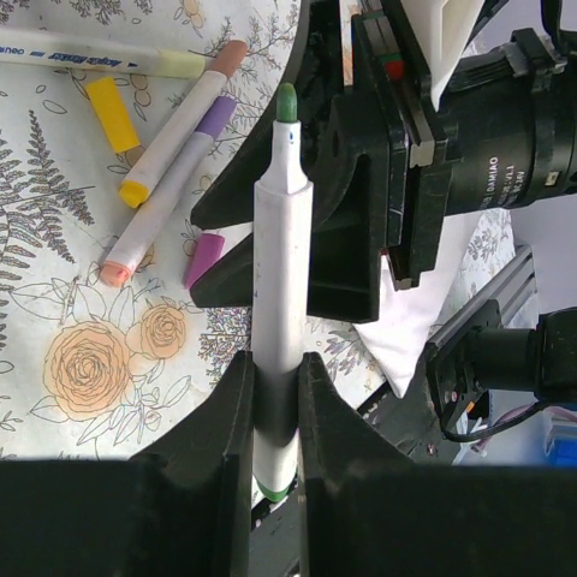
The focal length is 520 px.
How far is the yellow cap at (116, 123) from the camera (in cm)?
21.1
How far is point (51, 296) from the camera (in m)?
0.20
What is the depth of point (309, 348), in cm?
33.6
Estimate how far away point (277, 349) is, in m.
0.12
